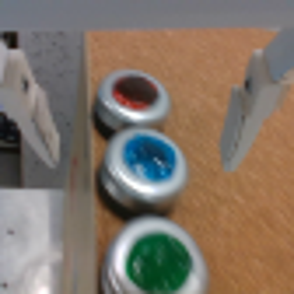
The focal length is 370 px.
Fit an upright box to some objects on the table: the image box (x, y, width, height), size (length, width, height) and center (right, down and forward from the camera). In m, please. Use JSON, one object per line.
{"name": "blue and silver button", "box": [102, 130, 87, 80], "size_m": [0.066, 0.060, 0.044], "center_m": [-0.005, 0.025, 0.293]}

